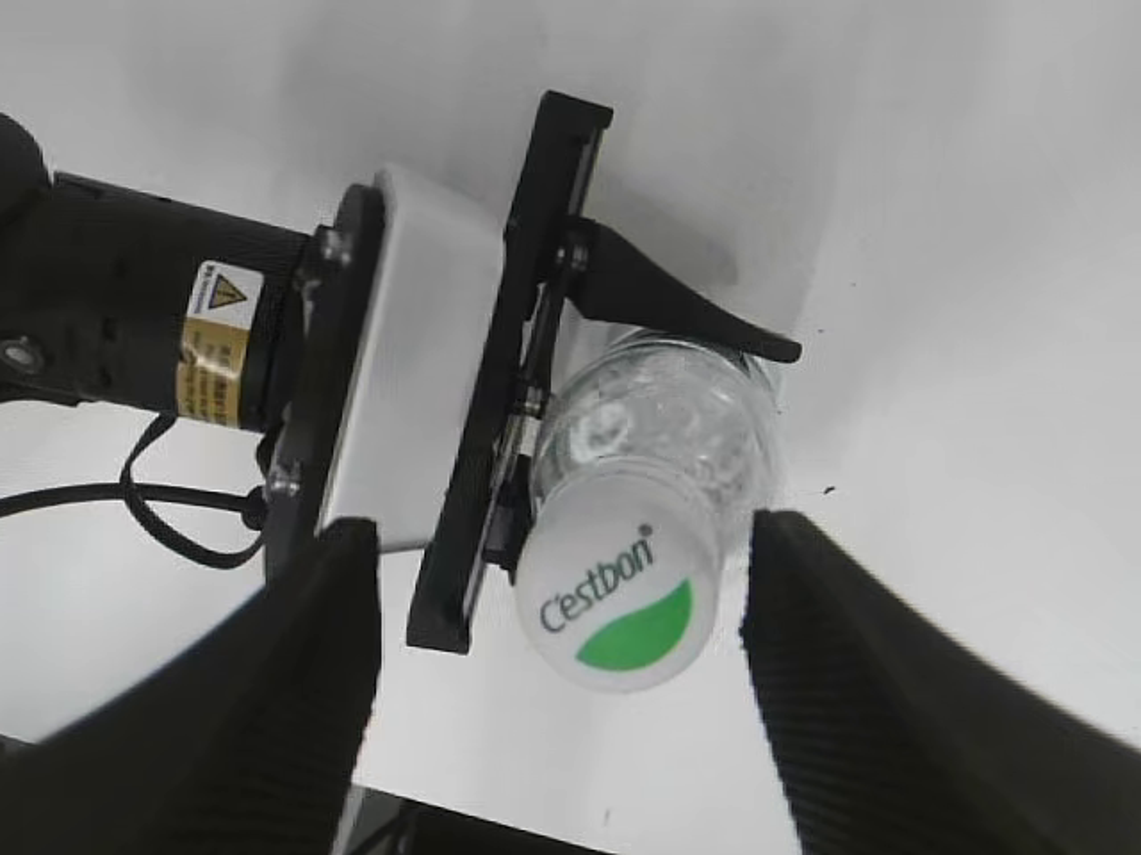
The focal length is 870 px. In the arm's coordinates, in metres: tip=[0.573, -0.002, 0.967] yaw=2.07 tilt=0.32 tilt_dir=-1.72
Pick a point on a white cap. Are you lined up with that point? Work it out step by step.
White cap: at (619, 561)
Spot straight below the gripper: (581, 551)
Gap right in the image ≈ 0.005 m
Gap up in the image ≈ -0.002 m
Image right, in the arm's axes = (cos(yaw), sin(yaw)) = (cos(2.07), sin(2.07)) = (-0.479, 0.878)
Image up, in the arm's axes = (-sin(yaw), cos(yaw)) = (-0.878, -0.479)
Move = gap right * image right + gap up * image up = 0.005 * (-0.479, 0.878) + (-0.002) * (-0.878, -0.479) = (-0.001, 0.005) m
Goal = tip + move = (0.573, -0.002) + (-0.001, 0.005) = (0.572, 0.003) m
Length of the move = sqrt((-0.001)^2 + 0.005^2) = 0.005 m
Lined up (within 0.02 m)? 0.005 < 0.02, so yes
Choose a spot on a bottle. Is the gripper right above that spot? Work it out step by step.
Bottle: at (651, 467)
Spot straight below the gripper: (581, 551)
Gap right in the image ≈ 0.008 m
Gap up in the image ≈ 0.008 m
Image right, in the arm's axes = (cos(yaw), sin(yaw)) = (cos(2.07), sin(2.07)) = (-0.479, 0.878)
Image up, in the arm's axes = (-sin(yaw), cos(yaw)) = (-0.878, -0.479)
Move = gap right * image right + gap up * image up = 0.008 * (-0.479, 0.878) + 0.008 * (-0.878, -0.479) = (-0.011, 0.003) m
Goal = tip + move = (0.573, -0.002) + (-0.011, 0.003) = (0.562, 0.001) m
Length of the move = sqrt((-0.011)^2 + 0.003^2) = 0.011 m
Lined up (within 0.02 m)? 0.011 < 0.02, so yes
